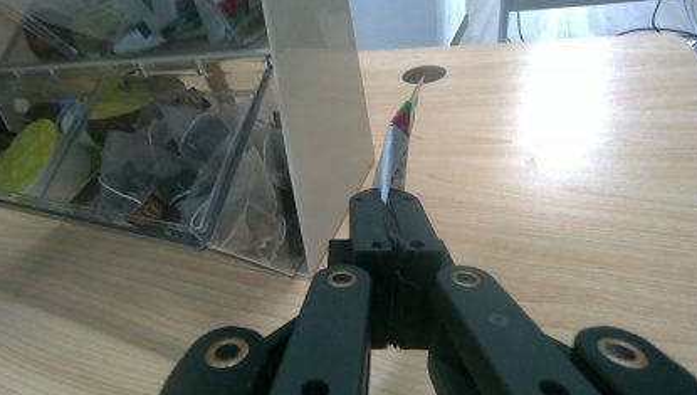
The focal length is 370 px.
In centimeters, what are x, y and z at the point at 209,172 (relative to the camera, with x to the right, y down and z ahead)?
(-7.9, -1.4, 20.8)

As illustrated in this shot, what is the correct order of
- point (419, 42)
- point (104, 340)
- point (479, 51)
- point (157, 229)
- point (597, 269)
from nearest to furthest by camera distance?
point (157, 229), point (597, 269), point (104, 340), point (479, 51), point (419, 42)

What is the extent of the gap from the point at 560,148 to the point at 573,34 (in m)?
2.047

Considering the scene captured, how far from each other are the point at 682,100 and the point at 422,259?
1.117 feet

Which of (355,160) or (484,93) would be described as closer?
(355,160)

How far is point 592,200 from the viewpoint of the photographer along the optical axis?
9.03 inches

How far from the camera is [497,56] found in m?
0.416

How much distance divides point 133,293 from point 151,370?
0.218 feet

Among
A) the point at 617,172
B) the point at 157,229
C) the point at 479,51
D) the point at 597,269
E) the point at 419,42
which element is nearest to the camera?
the point at 157,229

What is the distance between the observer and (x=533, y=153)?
0.275 metres

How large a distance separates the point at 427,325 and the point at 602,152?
0.253 metres

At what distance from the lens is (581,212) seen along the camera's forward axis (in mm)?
224

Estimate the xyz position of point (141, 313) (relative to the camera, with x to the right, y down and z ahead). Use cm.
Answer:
(-13.2, 7.4, 23.2)

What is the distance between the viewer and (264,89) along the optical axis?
0.171 meters

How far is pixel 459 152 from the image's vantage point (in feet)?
0.965

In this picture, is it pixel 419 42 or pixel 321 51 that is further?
pixel 419 42

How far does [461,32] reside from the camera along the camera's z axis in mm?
2098

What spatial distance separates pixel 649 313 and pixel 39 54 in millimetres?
403

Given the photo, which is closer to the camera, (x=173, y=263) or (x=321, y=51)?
(x=321, y=51)

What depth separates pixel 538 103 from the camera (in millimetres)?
326

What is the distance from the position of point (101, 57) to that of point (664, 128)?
1.270 feet

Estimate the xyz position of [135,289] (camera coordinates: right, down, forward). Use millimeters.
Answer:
(-146, 63, 249)

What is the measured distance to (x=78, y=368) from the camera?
20.9 centimetres
